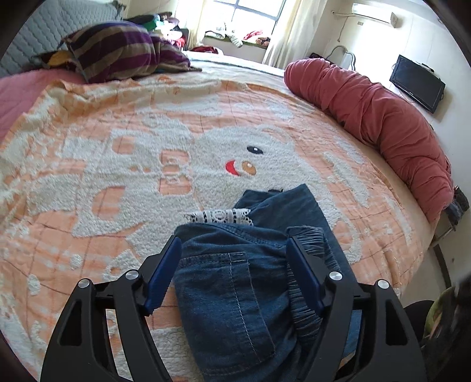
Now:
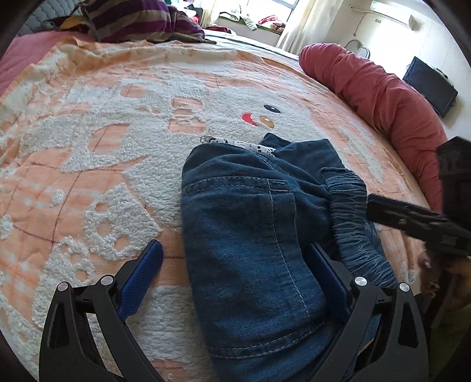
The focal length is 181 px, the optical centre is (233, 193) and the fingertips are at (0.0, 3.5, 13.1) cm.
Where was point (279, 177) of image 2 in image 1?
[238, 250]
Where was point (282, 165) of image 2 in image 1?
[250, 231]
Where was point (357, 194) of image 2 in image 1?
[313, 252]
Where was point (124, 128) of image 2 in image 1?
[120, 191]
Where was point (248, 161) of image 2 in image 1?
[216, 238]
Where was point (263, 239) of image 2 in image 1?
[226, 299]
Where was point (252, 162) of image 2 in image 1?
[220, 239]
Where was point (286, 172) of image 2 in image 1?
[254, 237]
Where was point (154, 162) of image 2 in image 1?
[151, 228]
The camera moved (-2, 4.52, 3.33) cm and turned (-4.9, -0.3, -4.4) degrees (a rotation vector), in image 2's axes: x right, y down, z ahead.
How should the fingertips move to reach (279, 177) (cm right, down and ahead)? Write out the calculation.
In image 1: (238, 250)
Lens distortion: small
Without the rotation = (238, 250) rotated by (4.9, 0.3, 4.4) degrees = (235, 234)
Shift in y = 234 - 177 = 57 px
Pixels from centre = 234 - 193 = 41 px
Depth = (focal length × move down - pixels from centre × move ahead) / shift = (181 × 4.52 - 41 × 3.33) / 57 = (818.12 - 136.53) / 57 = 681.59 / 57 = 12.0 cm
Right of the camera = (x - centre x) × depth / focal length = (279 - 233) × 12.0 / 181 = 3.0 cm
Down from the camera = (y - centre y) × depth / focal length = (177 - 193) × 12.0 / 181 = -1.1 cm
Offset = (right, down, depth) - fingertips = (3.0, -1.1, 12.0) - (0.0, 3.5, 13.1) = (3.0, -4.6, -1.1) cm
Is that point where the fingertips would close? no
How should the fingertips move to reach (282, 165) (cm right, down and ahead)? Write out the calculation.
In image 1: (250, 231)
Lens distortion: small
Without the rotation = (250, 231) rotated by (4.9, 0.3, 4.4) degrees = (248, 216)
Shift in y = 216 - 165 = 51 px
Pixels from centre = 216 - 193 = 23 px
Depth = (focal length × move down - pixels from centre × move ahead) / shift = (181 × 4.52 - 23 × 3.33) / 51 = (818.12 - 76.59) / 51 = 741.53 / 51 = 14.5 cm
Right of the camera ≈ 4.1 cm
Down from the camera ≈ -2.3 cm
Offset = (right, down, depth) - fingertips = (4.1, -2.3, 14.5) - (0.0, 3.5, 13.1) = (4.1, -5.8, 1.4) cm
Is that point where the fingertips would close? no
